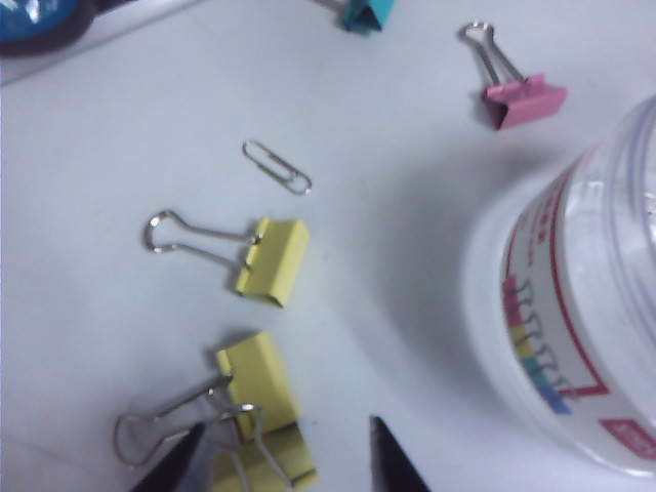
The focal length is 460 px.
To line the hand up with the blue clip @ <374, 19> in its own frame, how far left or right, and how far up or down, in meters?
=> right: 0.022m; up: 0.069m
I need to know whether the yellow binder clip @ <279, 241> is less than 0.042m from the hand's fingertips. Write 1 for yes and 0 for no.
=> 0
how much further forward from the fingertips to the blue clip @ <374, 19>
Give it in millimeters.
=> approx. 134mm
